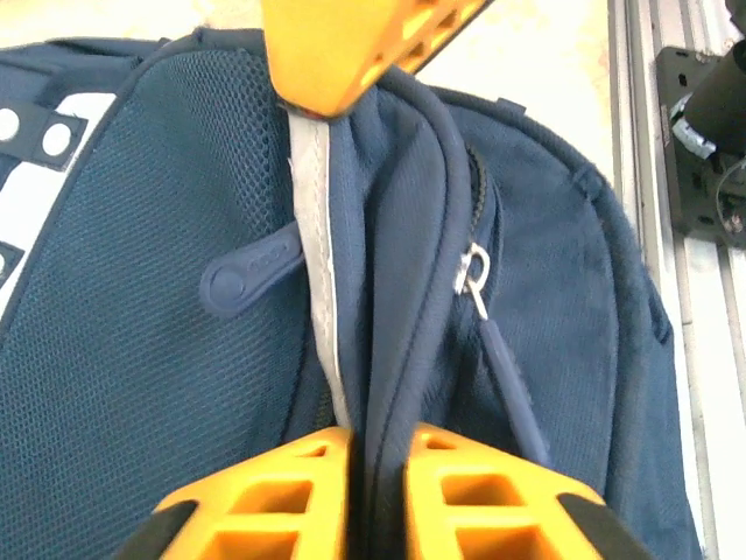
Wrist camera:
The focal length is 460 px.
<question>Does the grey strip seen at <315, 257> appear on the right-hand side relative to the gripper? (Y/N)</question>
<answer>N</answer>
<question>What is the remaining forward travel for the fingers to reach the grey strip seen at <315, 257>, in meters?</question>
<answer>0.018</answer>
